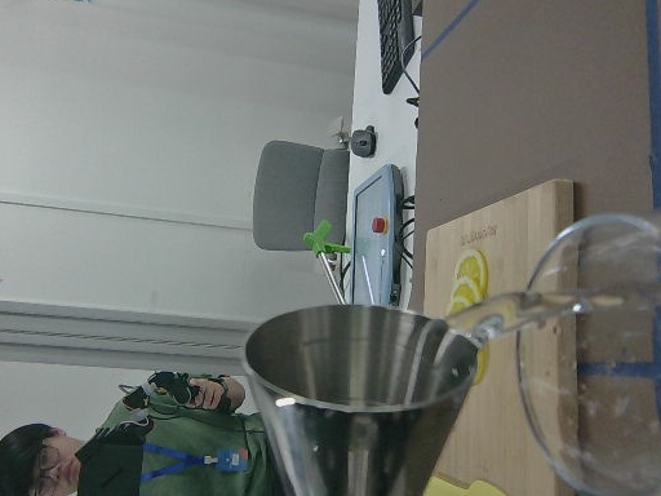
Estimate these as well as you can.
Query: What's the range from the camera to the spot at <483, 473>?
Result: about 1.7 ft
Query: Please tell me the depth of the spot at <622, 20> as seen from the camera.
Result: about 1.4 ft
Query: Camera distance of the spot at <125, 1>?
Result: about 7.8 ft
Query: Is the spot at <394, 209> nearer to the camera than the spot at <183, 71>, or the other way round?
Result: the spot at <394, 209>
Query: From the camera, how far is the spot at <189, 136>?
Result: about 8.7 ft
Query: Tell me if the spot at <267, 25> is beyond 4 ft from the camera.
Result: yes
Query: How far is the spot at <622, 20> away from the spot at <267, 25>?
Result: about 7.5 ft
